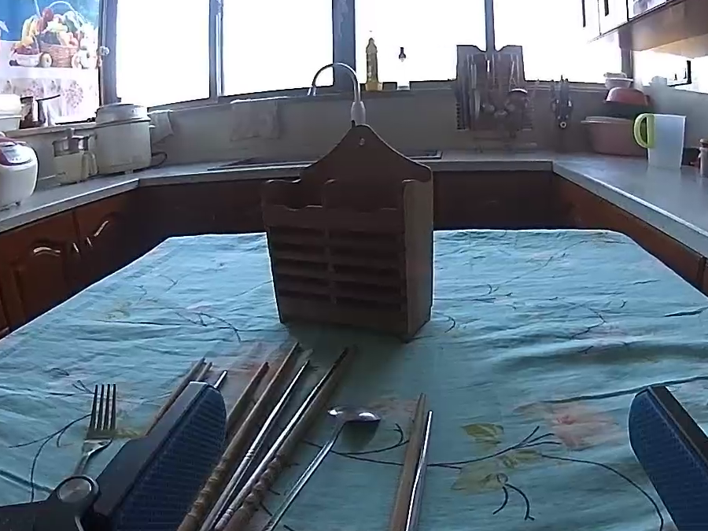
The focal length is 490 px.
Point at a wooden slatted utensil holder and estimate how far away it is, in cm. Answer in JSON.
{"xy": [351, 226], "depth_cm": 40.9}
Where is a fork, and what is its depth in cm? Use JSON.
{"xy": [101, 429], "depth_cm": 26.7}
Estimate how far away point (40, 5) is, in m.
1.468
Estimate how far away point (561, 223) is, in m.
1.338
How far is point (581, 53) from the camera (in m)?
2.012
